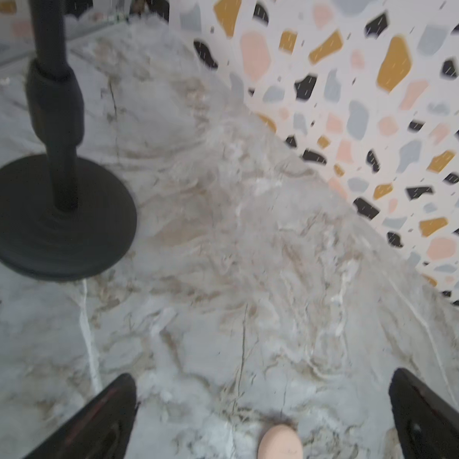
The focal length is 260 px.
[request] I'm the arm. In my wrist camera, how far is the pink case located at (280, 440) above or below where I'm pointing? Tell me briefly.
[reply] 8.2 inches down in the wrist view.
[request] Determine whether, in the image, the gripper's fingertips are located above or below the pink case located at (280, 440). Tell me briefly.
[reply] In the image, the gripper's fingertips are above the pink case located at (280, 440).
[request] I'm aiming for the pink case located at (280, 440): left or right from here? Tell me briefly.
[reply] Right, judging by the image.
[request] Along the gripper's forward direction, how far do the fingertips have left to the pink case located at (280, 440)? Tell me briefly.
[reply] Something like 3.7 inches.
